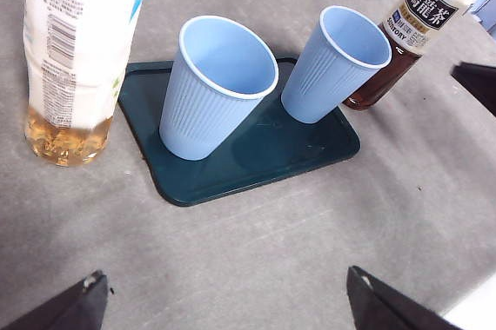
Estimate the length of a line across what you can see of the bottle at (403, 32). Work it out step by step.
Physical span ~ 5.6 cm
Edge pixels: (387, 17), (424, 52)
Span in the image = sqrt((424 - 387)**2 + (52 - 17)**2) = 51 px
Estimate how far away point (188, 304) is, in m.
0.314
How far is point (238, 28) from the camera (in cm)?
33.4
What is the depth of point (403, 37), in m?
0.426
